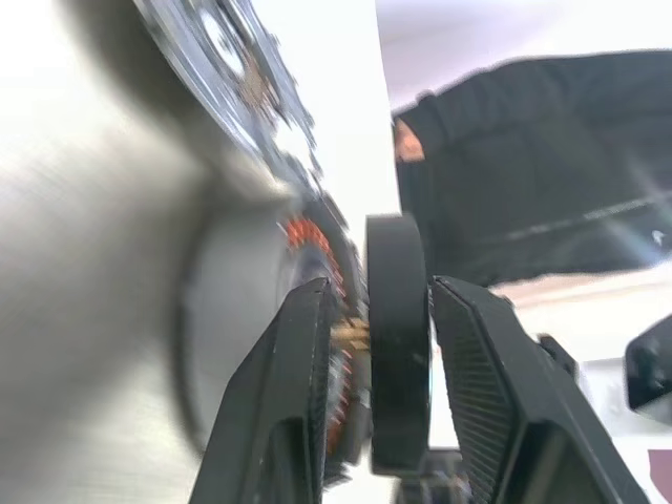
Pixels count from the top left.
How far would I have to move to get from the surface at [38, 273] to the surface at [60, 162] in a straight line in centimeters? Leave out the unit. 2.2
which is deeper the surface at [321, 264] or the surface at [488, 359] surface at [321, 264]
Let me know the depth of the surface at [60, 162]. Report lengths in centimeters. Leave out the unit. 7.8
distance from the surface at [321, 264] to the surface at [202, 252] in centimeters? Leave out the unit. 5.6
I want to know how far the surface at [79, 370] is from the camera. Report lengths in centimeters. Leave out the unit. 7.7
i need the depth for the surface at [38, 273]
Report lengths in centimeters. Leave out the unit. 7.2
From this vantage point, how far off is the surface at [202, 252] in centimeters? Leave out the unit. 11.0
